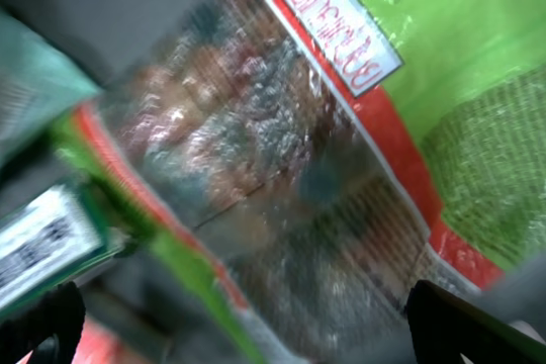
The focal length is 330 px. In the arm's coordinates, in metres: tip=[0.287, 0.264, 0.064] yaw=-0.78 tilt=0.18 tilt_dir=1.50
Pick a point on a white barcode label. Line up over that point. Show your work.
White barcode label: pixel (5, 265)
Spot straight below the gripper: (258, 228)
Error right in the picture: about -0.092 m
Error up in the picture: about -0.007 m
Picture right, in the arm's axes = (cos(yaw), sin(yaw)) = (cos(-0.78), sin(-0.78)) = (0.711, -0.703)
Picture up, in the arm's axes = (-sin(yaw), cos(yaw)) = (0.703, 0.711)
Move = error right * picture right + error up * picture up = -0.092 * (0.711, -0.703) + (-0.007) * (0.703, 0.711) = (-0.070, 0.060) m
New position = tip + move = (0.287, 0.264) + (-0.070, 0.060) = (0.217, 0.324) m
Length of the move = sqrt((-0.070)^2 + 0.060^2) = 0.092 m
Lined up to begin with (within 0.02 m)? 0.092 >= 0.02, so no
